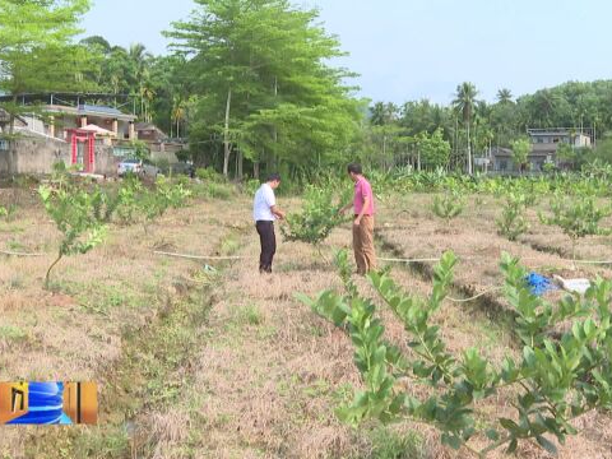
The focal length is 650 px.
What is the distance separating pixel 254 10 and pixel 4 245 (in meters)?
18.9

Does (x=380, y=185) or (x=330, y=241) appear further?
(x=380, y=185)

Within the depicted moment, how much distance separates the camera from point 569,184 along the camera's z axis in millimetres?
36075

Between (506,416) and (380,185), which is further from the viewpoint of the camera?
(380,185)

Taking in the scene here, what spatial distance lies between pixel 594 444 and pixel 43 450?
130 inches

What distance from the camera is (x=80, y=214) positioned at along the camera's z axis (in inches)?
324

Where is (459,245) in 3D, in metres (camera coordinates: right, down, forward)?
(2.79, 0.29, 11.76)

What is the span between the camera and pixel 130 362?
5795mm

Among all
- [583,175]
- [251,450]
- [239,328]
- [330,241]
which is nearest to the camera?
[251,450]

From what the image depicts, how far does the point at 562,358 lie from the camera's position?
2658 millimetres

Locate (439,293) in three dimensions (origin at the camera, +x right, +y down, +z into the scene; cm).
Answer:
(66, 32, 323)

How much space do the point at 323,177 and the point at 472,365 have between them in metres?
28.1

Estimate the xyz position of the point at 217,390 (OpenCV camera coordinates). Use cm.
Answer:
(-62, 113, 461)

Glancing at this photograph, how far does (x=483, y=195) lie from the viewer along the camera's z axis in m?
30.4

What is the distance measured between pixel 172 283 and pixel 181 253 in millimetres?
2545

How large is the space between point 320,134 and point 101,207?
15392 mm

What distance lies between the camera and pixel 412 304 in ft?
10.0

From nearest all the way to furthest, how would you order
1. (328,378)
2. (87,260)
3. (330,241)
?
(328,378)
(87,260)
(330,241)

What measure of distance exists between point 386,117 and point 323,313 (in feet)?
229

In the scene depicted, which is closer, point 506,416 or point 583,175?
point 506,416

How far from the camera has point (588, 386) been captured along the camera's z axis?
2.85 meters

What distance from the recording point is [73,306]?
6.85 metres

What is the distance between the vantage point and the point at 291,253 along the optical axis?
37.3 ft
